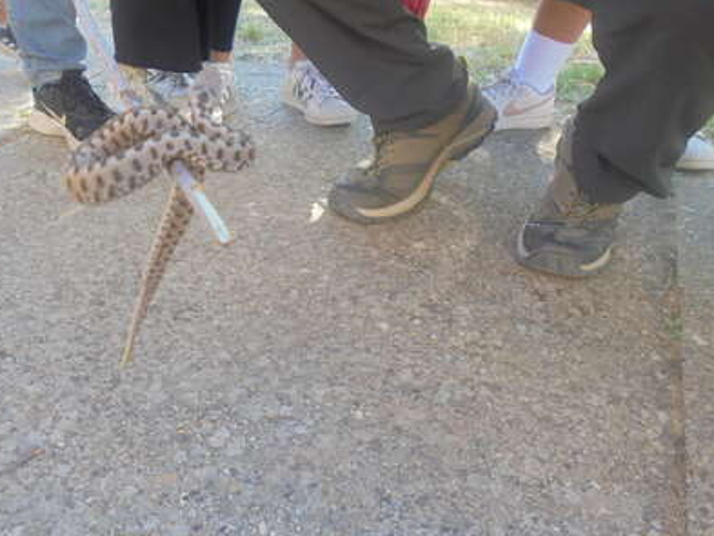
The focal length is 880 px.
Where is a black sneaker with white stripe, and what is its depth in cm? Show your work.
Location: (68, 109)
Endpoints: (33, 108), (113, 113)
Apparent span = √((113 − 33)² + (113 − 108)²) = 80 px
Physical span ≈ 16.2 cm
Distance from the camera = focal length × physical span / apparent span = 880 × 16.2 / 80 = 178.2 cm
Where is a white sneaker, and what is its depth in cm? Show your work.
Location: (315, 97)
Endpoints: (287, 73), (349, 122)
Apparent span = √((349 − 287)² + (122 − 73)²) = 79 px
Physical span ≈ 17.5 cm
Distance from the camera = focal length × physical span / apparent span = 880 × 17.5 / 79 = 194.9 cm
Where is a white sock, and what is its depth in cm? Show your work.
Location: (540, 60)
Endpoints: (525, 84), (555, 40)
Apparent span = √((555 − 525)² + (84 − 40)²) = 53 px
Physical span ≈ 11.3 cm
Distance from the camera = focal length × physical span / apparent span = 880 × 11.3 / 53 = 187.6 cm
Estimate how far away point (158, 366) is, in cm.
127.6
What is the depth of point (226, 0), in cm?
187.5
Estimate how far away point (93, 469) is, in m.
1.147
